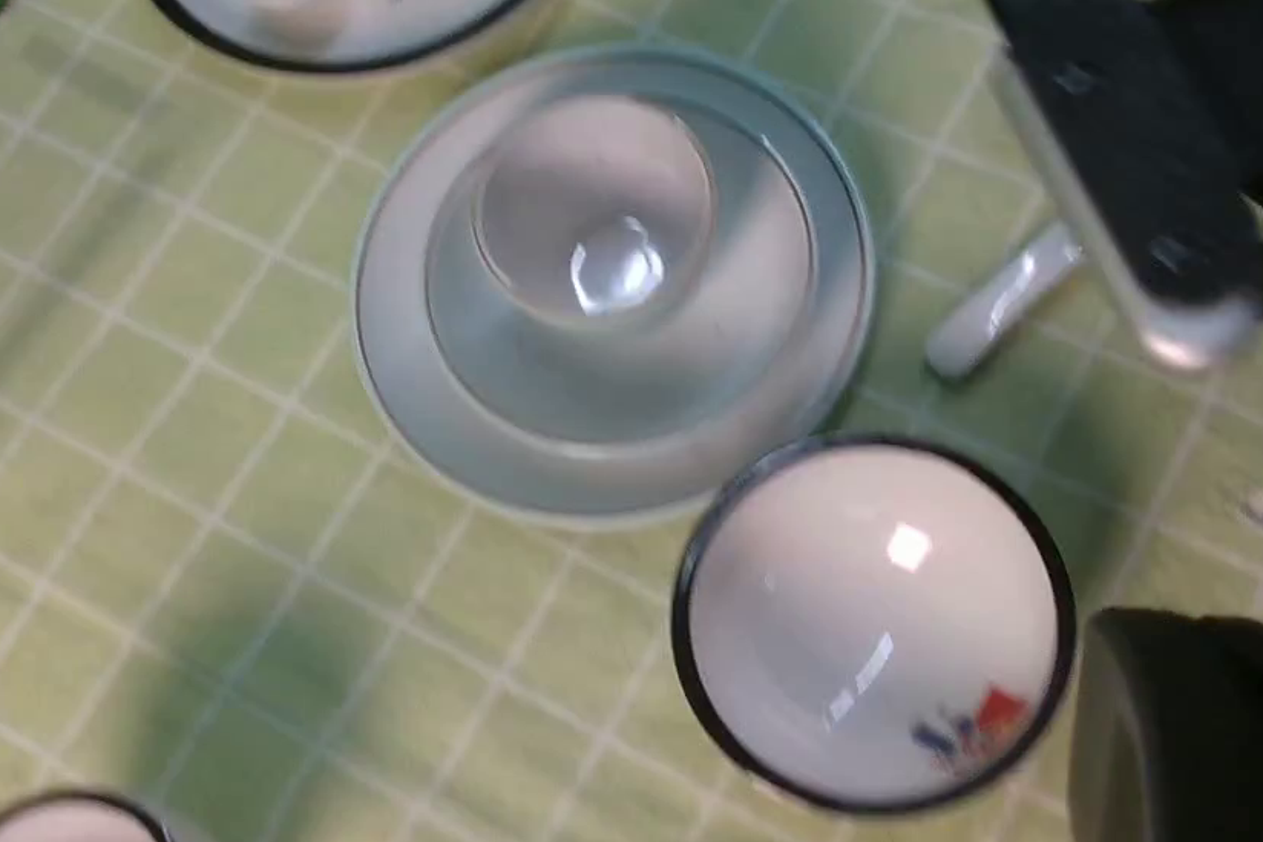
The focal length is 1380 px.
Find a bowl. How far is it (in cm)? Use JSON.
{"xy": [875, 606], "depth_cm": 42.3}
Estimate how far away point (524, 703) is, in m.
0.447
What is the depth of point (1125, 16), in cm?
28.1
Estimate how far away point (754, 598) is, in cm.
41.8
